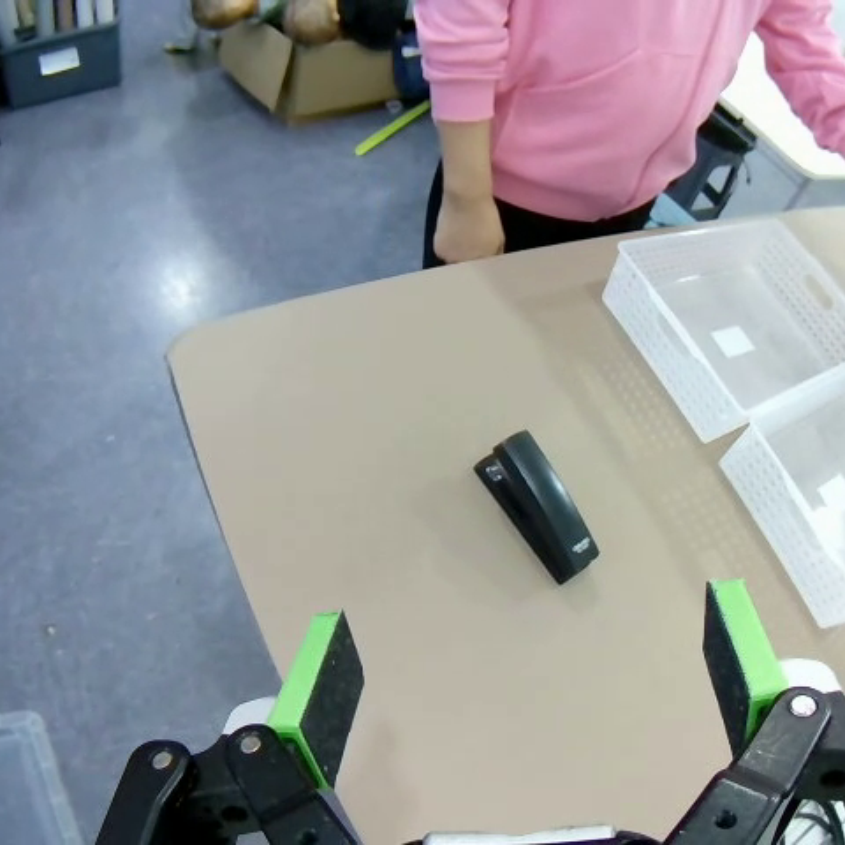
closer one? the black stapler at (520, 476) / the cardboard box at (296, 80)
The black stapler.

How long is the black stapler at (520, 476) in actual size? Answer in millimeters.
111 mm.

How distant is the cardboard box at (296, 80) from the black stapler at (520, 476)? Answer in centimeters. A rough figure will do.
200 cm.

